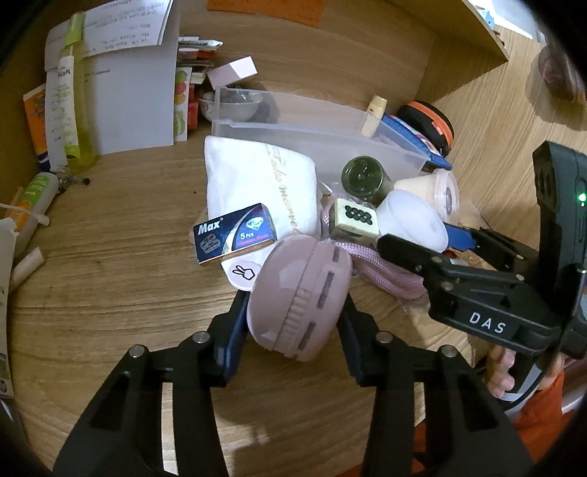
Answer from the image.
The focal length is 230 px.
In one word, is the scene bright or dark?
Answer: Bright
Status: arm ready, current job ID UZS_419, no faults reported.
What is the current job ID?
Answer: The job ID is UZS_419.
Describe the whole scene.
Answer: A black gripper reaches over a wooden table and is at a pale pink rounded object. Behind it is a pile of mixed items, including a small blue and black box, a white packet and a dark green rounded object, with a clear plastic bin further back. Part of a hand and some orange fabric can be seen at the lower right.
Please tell me the depth of the blue Max box at (x=235, y=237) as seen from the camera.
Answer: 0.130 metres.
Would you say the white cloth pouch at (x=261, y=184) is behind the pink round macaron-shaped case at (x=297, y=297), depth-wise, from the camera's view?
Answer: Yep.
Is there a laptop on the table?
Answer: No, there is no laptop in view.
